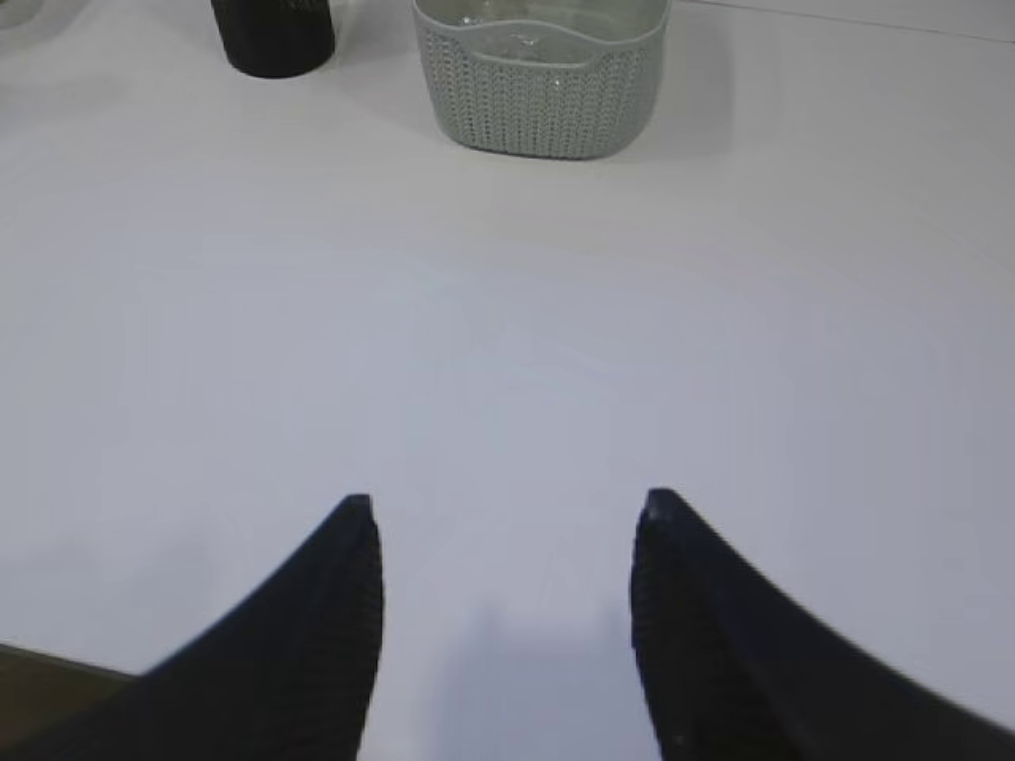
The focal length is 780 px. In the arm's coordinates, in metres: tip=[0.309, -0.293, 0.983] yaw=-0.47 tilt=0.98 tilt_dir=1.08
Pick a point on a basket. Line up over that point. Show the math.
Basket: pixel (536, 78)
Where the gripper would land: (473, 709)
Error right in the picture: about 0.032 m
Error up in the picture: about 0.329 m
Picture right, in the arm's axes = (cos(yaw), sin(yaw)) = (cos(-0.47), sin(-0.47)) = (0.892, -0.453)
Picture up, in the arm's axes = (-sin(yaw), cos(yaw)) = (0.453, 0.892)
Move = error right * picture right + error up * picture up = 0.032 * (0.892, -0.453) + 0.329 * (0.453, 0.892) = (0.178, 0.279) m
Goal = tip + move = (0.309, -0.293) + (0.178, 0.279) = (0.487, -0.014) m
Distance to move = sqrt(0.178^2 + 0.279^2) = 0.331 m
Lined up before moving (within 0.02 m)? 0.331 >= 0.02, so no
